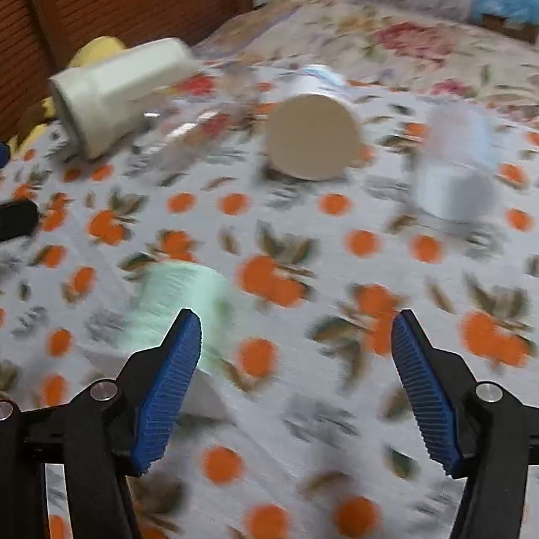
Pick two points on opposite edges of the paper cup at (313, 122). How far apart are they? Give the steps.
Physical size ≈ 6.2 cm
Endpoints: (266, 122), (358, 122)
Size in pixels = 358 - 266 = 92 px
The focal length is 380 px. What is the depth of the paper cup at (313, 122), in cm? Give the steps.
Distance = focal length * physical size / size in pixels = 380 * 6.2 / 92 = 25.6 cm
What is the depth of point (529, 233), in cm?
22.8
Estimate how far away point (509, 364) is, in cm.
17.3
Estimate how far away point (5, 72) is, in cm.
63.6
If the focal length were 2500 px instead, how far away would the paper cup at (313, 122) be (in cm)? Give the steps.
Distance = focal length * physical size / size in pixels = 2500 * 6.2 / 92 = 168.5 cm
